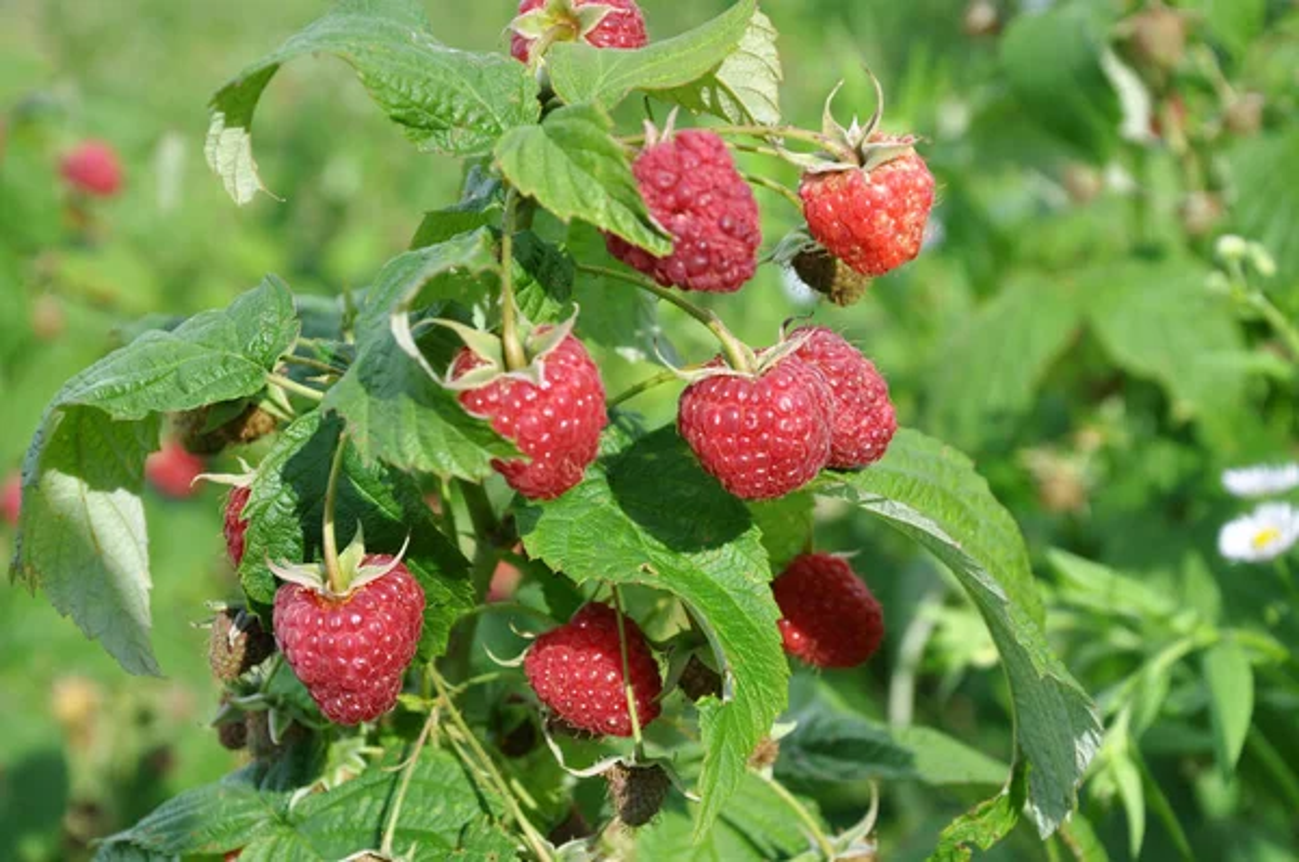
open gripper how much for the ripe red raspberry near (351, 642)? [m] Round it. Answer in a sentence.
The physical width of the ripe red raspberry near (351, 642) comes out to 0.02 metres.
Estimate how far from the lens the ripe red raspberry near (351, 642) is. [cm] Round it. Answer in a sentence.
In camera coordinates, the ripe red raspberry near (351, 642) has a depth of 33 centimetres.
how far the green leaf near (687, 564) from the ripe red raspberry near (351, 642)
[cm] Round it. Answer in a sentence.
Taking depth into account, the green leaf near (687, 564) and the ripe red raspberry near (351, 642) are 5 centimetres apart.
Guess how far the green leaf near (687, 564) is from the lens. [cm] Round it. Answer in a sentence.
From the viewpoint of this photo, the green leaf near (687, 564) is 35 centimetres away.
